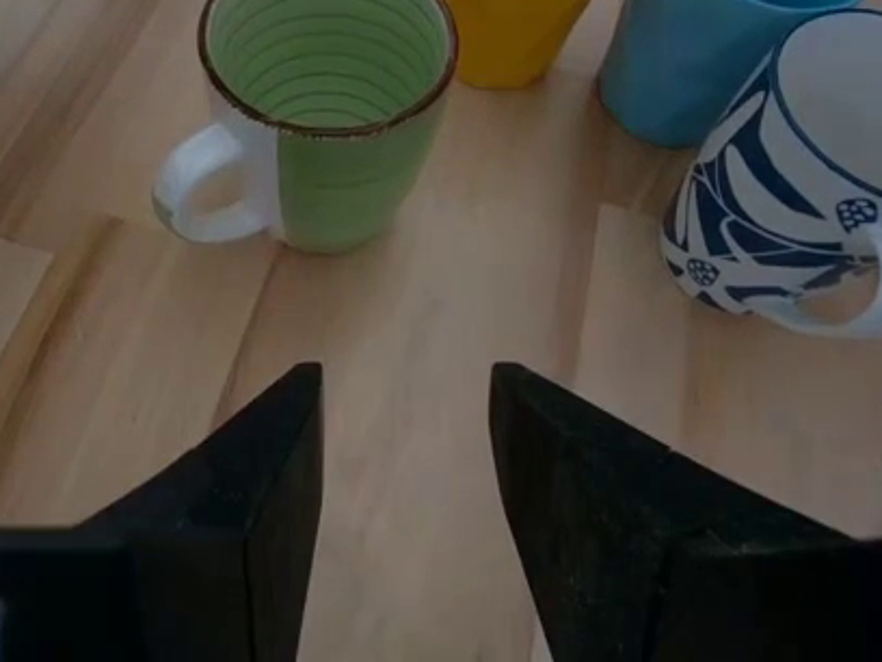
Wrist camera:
Q1. Which half of a non-mirrored copy of this photo contains the patterned mug at (863, 146), right or left? Format: JSON
A1. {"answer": "right"}

Q2. An arrow in the image starts at the green mug at (327, 24) and ends at the patterned mug at (863, 146). Ignoring vertical movement, which way does it point, right or left? Format: JSON
A2. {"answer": "right"}

